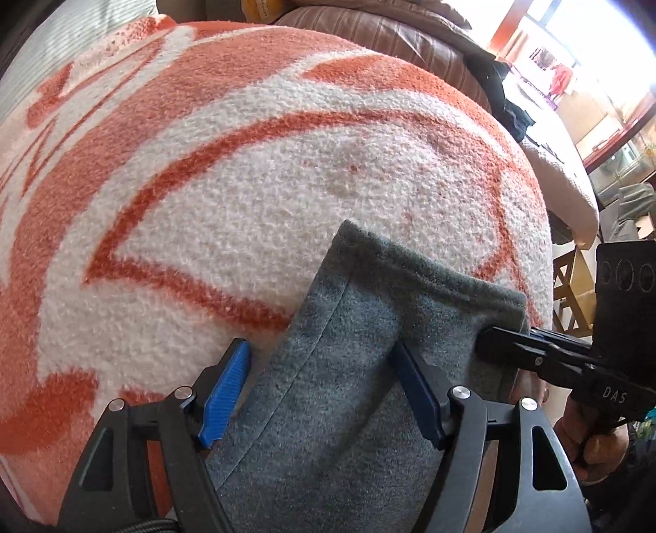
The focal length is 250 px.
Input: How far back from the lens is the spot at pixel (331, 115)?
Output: 0.159 m from the camera.
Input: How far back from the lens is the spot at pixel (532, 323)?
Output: 0.151 m from the camera.
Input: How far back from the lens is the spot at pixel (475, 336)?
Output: 0.121 m from the camera.
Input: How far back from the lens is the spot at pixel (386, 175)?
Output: 0.152 m from the camera.
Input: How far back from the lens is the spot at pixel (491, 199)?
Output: 0.168 m from the camera.
